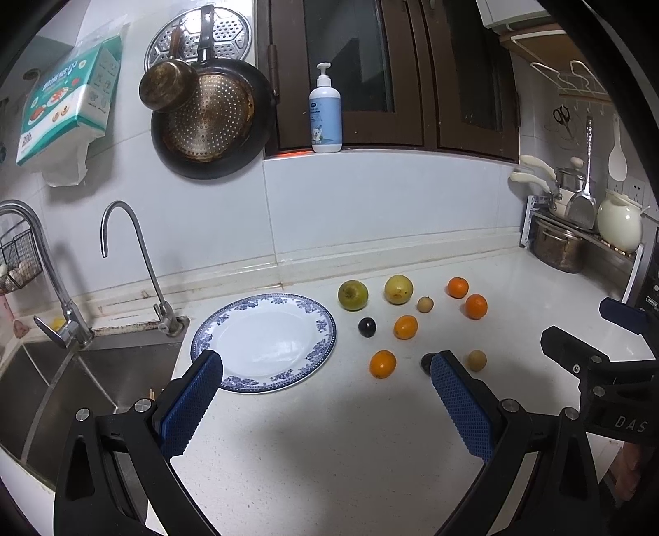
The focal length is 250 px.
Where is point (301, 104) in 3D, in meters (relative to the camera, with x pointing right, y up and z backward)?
(-0.050, 0.349, -0.415)

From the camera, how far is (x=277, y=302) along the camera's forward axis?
43.2cm

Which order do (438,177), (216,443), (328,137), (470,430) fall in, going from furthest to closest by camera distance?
(438,177) → (328,137) → (216,443) → (470,430)

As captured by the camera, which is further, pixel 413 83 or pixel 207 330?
pixel 413 83

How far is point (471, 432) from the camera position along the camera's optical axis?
64 millimetres

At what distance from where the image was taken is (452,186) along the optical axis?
49.4 centimetres

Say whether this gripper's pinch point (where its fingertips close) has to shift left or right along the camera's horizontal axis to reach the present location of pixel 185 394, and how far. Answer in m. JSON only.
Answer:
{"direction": "left", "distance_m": 0.049}

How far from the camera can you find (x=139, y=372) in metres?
0.314

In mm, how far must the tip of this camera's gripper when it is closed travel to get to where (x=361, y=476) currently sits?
154

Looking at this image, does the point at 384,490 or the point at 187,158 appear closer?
the point at 384,490

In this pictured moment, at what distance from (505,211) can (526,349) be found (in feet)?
1.491

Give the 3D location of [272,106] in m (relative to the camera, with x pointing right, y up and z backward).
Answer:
(-0.090, 0.289, -0.343)

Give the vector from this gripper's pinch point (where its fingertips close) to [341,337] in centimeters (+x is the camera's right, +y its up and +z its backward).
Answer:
(2.2, -4.8, -22.5)

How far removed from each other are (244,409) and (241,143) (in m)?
0.377

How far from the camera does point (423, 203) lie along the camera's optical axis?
0.501 metres

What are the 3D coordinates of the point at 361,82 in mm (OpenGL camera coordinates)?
(77, 427, -421)

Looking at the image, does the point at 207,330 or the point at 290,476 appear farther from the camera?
the point at 207,330

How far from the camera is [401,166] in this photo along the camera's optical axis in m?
0.453

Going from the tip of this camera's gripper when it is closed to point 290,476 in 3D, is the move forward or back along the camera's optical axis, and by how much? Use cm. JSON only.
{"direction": "forward", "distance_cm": 5.0}

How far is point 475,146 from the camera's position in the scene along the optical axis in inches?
20.45

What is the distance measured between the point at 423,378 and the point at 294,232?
0.340 metres

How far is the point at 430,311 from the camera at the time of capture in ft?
1.282

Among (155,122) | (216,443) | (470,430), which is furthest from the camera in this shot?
(155,122)

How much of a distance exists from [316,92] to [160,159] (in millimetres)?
303

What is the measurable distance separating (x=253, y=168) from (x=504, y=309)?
0.512 meters

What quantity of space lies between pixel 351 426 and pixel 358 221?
1.233 ft

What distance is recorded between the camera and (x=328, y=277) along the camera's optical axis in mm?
516
